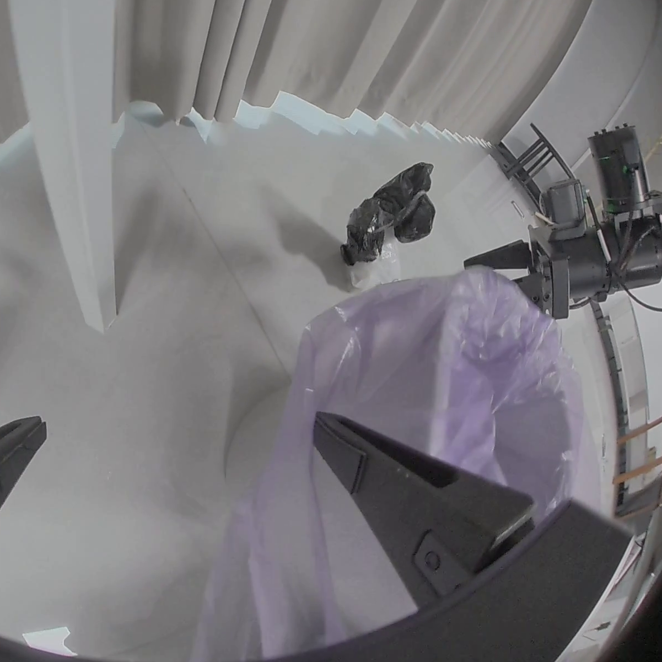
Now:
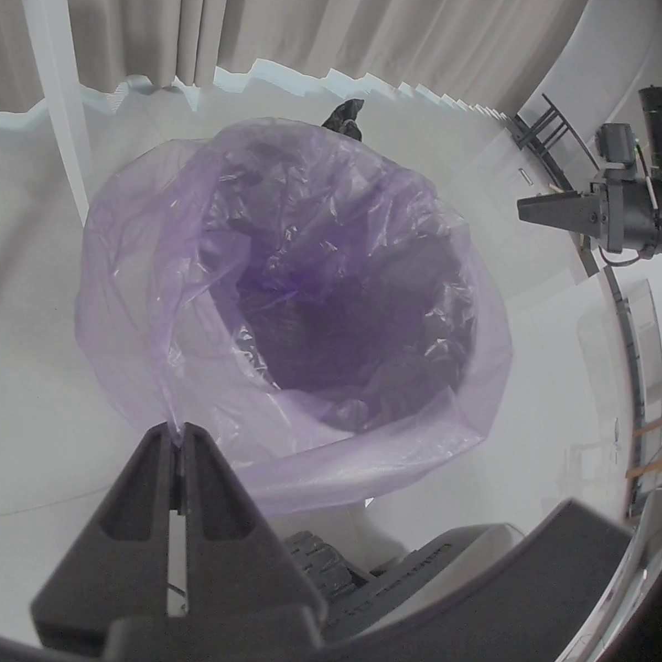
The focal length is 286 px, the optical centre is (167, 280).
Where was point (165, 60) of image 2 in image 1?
[184, 89]
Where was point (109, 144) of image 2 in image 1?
[112, 195]
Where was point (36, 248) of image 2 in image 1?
[18, 354]
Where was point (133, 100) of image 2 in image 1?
[137, 131]
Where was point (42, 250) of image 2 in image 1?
[27, 358]
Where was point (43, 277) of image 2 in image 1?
[32, 401]
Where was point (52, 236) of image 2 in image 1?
[41, 336]
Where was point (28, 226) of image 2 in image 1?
[5, 318]
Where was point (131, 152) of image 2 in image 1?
[142, 208]
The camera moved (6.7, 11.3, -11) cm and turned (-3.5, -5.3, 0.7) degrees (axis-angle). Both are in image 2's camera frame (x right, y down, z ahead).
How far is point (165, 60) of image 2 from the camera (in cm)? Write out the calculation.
In image 1: (184, 89)
Lens distortion: too large to triangulate
Estimated depth ≈ 51.5 cm
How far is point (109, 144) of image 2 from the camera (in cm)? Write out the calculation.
In image 1: (112, 195)
Lens distortion: too large to triangulate
Estimated depth ≈ 51.5 cm
